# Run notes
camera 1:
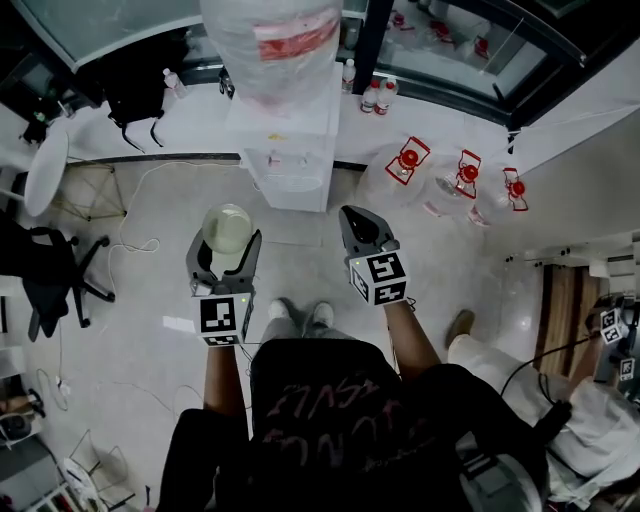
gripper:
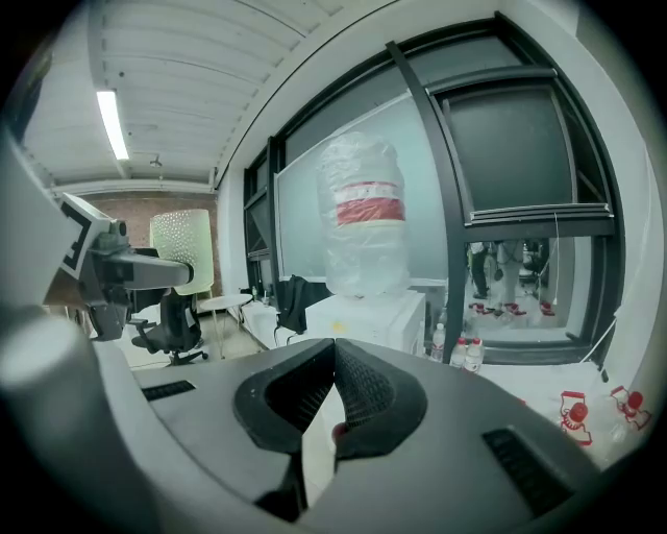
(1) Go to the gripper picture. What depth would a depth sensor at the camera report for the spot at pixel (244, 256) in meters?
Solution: approximately 2.33 m
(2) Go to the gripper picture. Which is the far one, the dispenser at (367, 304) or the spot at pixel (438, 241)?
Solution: the spot at pixel (438, 241)
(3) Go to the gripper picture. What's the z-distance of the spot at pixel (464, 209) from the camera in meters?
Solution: approximately 0.59 m
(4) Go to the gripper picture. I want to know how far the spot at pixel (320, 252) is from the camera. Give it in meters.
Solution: approximately 1.34 m
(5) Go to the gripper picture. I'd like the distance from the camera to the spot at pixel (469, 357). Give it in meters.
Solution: approximately 0.49 m
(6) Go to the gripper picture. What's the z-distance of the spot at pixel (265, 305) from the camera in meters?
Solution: approximately 1.98 m
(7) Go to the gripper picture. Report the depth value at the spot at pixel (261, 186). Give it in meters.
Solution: approximately 2.16 m
